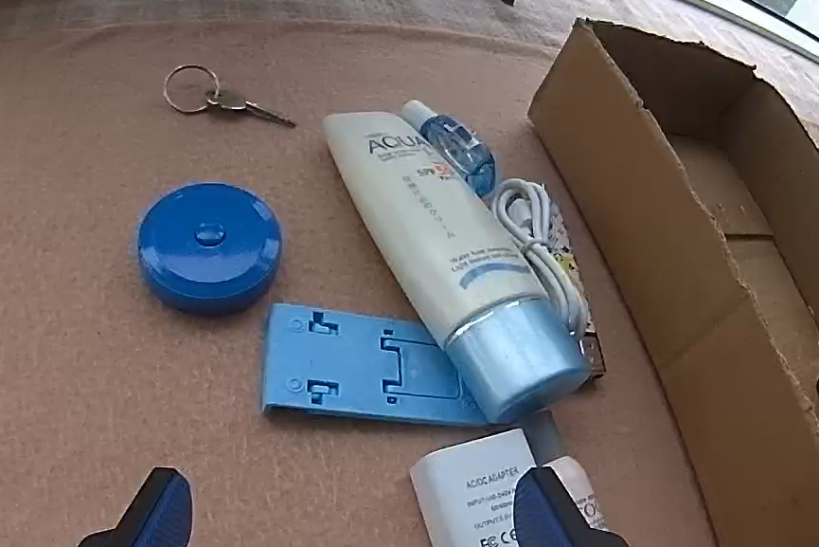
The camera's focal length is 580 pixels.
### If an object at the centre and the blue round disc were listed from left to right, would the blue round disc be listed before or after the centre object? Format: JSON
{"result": "before"}

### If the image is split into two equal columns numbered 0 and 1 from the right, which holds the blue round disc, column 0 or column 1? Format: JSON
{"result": "column 1"}

